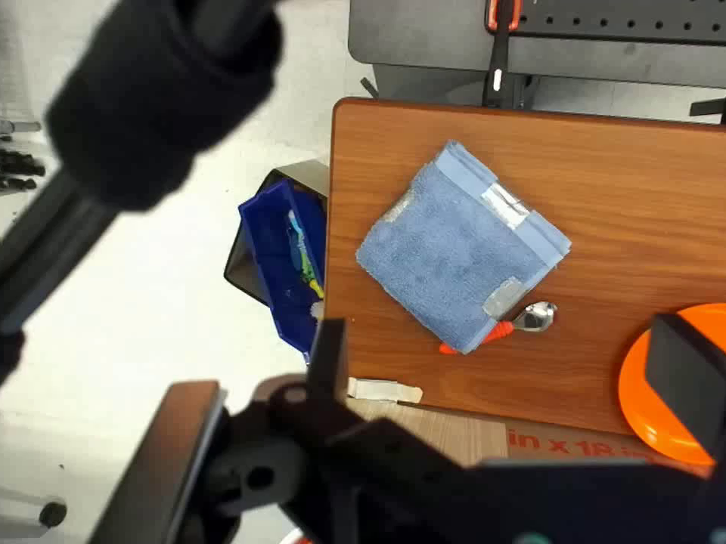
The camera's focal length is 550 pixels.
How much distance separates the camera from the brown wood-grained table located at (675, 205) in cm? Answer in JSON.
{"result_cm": 53.2}
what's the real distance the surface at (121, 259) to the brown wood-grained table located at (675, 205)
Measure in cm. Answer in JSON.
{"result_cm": 156.5}
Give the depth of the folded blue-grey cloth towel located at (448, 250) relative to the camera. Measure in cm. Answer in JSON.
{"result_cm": 56.2}
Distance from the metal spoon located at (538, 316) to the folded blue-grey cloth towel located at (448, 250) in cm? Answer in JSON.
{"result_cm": 12.4}
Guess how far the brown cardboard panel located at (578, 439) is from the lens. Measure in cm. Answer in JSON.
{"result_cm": 59.6}
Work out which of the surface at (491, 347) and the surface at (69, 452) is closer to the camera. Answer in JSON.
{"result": "surface at (491, 347)"}
